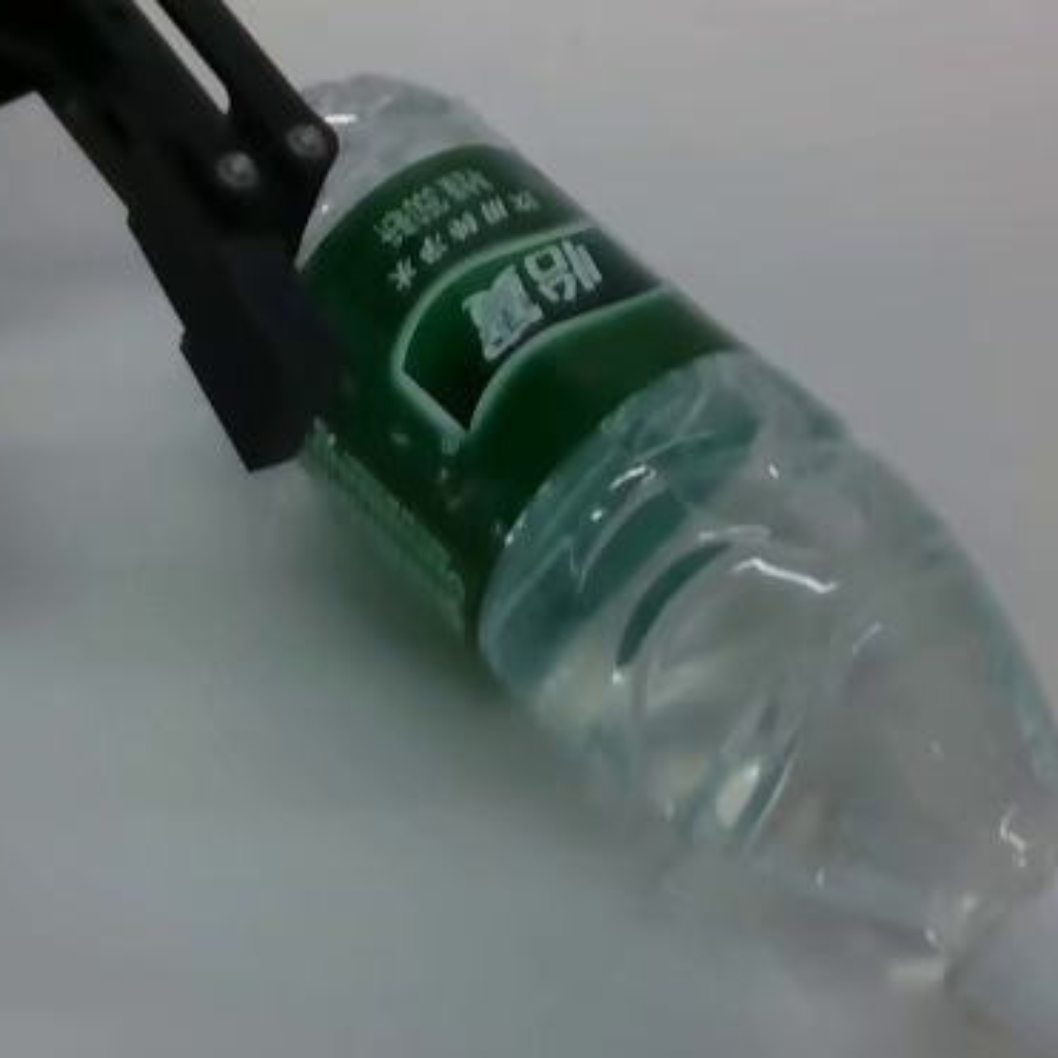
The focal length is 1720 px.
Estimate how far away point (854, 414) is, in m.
0.314
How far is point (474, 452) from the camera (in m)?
0.231
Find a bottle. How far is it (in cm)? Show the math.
Pixel: (720, 603)
Endpoints: (557, 737), (841, 429)
Size in pixels = sqrt((841 - 557)^2 + (737 - 429)^2) = 419 px
True size: about 5.7 cm
Distance = focal length * true size / size in pixels = 1720 * 5.7 / 419 = 23.4 cm
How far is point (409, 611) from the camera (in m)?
0.278
